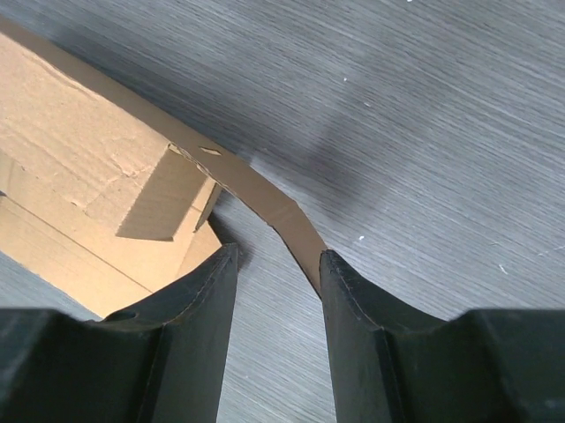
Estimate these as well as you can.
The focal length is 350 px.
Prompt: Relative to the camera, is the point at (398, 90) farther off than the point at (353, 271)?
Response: Yes

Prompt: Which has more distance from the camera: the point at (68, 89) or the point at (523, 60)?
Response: The point at (523, 60)

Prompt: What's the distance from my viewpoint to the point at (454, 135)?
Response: 21.8 cm

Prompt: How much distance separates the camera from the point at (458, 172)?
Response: 22.3 cm

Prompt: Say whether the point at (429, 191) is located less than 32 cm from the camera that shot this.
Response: Yes

